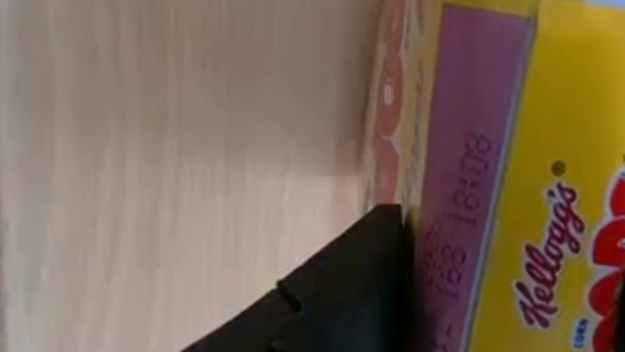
The camera's distance to point (75, 55) comes out to 18.0cm.
In camera coordinates, point (128, 257) has a depth of 20.2cm.
Seen from the camera, of the yellow cereal box at (547, 174) and point (223, 286) the further one is point (223, 286).
The distance from the yellow cereal box at (547, 174) to point (443, 3) is 2.4cm.
Going straight from point (75, 55) to point (268, 253) covers 7.9cm.
